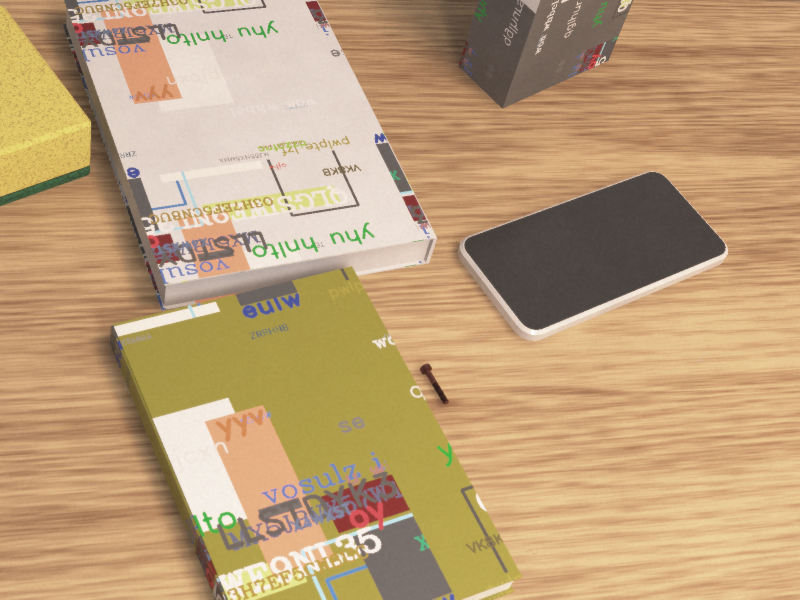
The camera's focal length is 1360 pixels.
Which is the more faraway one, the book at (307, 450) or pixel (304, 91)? Pixel (304, 91)
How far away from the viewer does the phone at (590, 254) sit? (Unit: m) Roughly 0.723 m
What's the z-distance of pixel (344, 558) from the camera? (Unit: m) Roughly 0.574 m
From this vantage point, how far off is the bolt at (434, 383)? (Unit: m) Roughly 0.655 m
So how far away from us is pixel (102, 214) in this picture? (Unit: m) Roughly 0.685 m
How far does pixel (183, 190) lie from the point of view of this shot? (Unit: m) Roughly 0.677 m
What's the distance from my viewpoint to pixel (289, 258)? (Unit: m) Roughly 0.663 m
